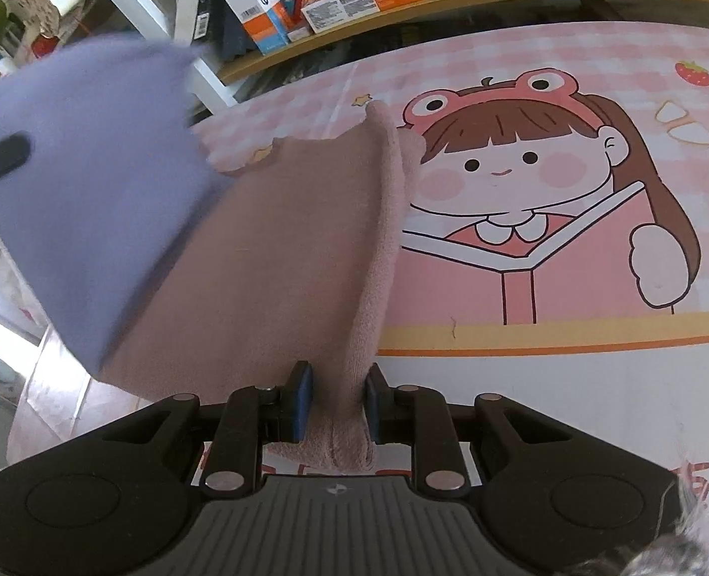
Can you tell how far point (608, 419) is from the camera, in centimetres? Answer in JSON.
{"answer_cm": 11.4}

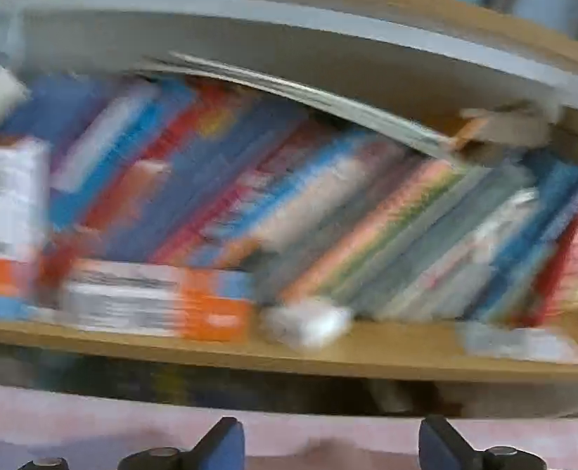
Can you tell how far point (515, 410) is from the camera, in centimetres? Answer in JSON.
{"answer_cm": 48.4}

